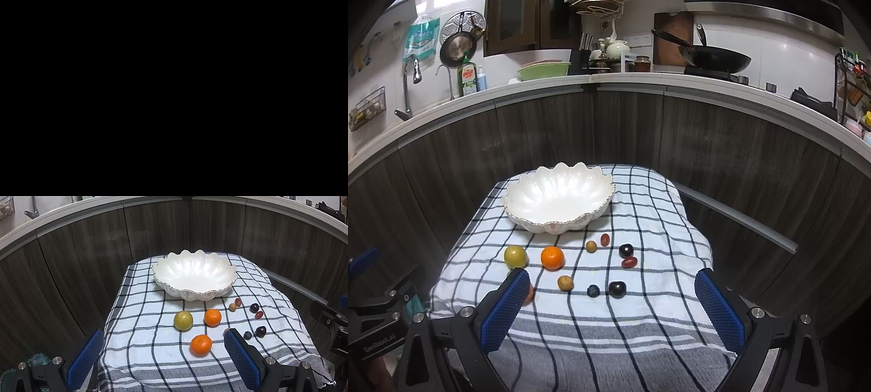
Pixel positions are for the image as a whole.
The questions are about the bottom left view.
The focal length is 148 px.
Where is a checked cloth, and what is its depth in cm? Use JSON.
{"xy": [153, 364], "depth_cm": 28.0}
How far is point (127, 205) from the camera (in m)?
0.589
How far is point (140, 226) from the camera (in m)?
0.684
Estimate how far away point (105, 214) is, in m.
0.540
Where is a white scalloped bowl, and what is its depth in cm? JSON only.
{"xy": [194, 278], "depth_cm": 53.3}
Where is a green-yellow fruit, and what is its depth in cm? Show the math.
Location: (183, 320)
Edges: (183, 310), (183, 331)
Apparent span = 331 − 310 = 21 px
Real span ≈ 5.0 cm
Distance from the camera = focal length × real span / apparent span = 148 × 5.0 / 21 = 35.2 cm
